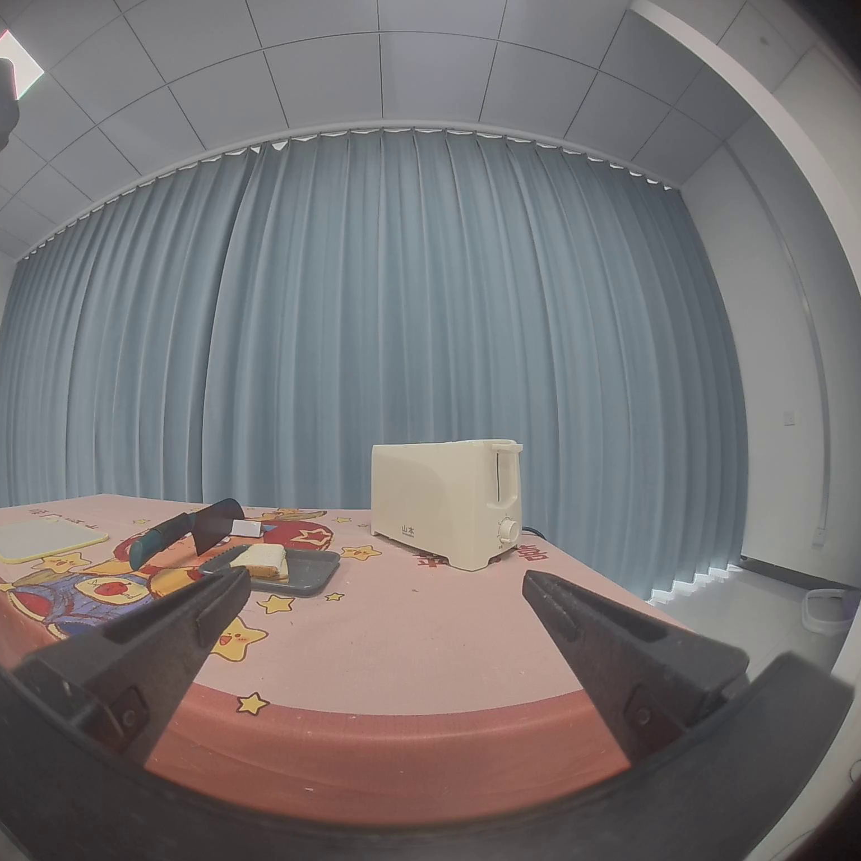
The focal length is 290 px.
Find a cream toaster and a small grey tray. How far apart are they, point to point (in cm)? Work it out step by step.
Cream toaster: at (446, 502), depth ≈ 35.5 cm
Small grey tray: at (309, 570), depth ≈ 32.3 cm
Difference across the image ≈ 18.5 cm
Depth difference = 35.5 − 32.3 = 3.2 cm
Straight-line distance = √(difference across the image² + depth difference²) = √(18.5² + 3.2²) = 18.8 cm
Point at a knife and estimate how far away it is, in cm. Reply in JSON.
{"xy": [183, 531], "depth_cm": 31.3}
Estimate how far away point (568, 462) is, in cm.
115.3
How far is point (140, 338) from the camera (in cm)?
127.8
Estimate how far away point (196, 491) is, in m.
1.19
